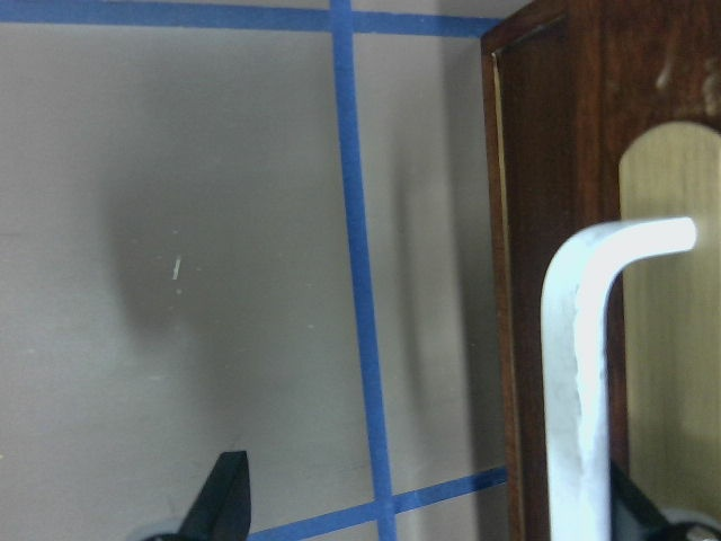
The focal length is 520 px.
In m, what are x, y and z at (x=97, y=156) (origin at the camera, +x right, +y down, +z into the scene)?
(-0.109, -0.048, 0.215)

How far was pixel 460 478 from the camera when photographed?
0.284 metres

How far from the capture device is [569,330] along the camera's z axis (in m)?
0.131

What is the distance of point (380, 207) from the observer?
0.256 meters

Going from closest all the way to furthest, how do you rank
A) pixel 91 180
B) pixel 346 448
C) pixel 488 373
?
pixel 91 180 < pixel 346 448 < pixel 488 373

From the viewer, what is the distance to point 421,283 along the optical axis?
267mm

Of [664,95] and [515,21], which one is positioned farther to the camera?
[515,21]

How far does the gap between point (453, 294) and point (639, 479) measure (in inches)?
5.15

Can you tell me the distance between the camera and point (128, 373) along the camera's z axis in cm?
22.6

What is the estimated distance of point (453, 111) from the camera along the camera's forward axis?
265 millimetres

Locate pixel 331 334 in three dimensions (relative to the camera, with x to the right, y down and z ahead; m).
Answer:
(-0.015, 0.030, 0.254)

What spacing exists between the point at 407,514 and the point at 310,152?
0.631 ft

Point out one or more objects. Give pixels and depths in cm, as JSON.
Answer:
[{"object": "metal handle", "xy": [575, 372], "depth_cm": 12.9}]

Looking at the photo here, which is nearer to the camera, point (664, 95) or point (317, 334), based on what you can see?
point (664, 95)

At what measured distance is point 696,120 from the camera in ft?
0.502

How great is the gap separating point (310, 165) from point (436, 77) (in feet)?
0.259

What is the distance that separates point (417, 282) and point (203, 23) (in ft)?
0.503

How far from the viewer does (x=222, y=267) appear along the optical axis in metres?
0.235
